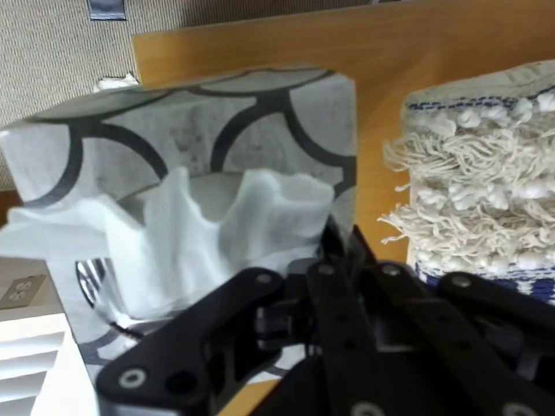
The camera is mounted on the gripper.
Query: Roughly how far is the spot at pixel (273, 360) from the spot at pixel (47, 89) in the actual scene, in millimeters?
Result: 1113 mm
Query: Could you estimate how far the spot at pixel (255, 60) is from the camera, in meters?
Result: 0.308 m
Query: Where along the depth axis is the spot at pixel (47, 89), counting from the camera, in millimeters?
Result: 1021 mm
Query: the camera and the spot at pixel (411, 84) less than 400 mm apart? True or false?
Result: true
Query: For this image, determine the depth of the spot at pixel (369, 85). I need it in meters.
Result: 0.330 m
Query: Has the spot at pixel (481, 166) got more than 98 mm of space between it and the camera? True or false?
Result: true
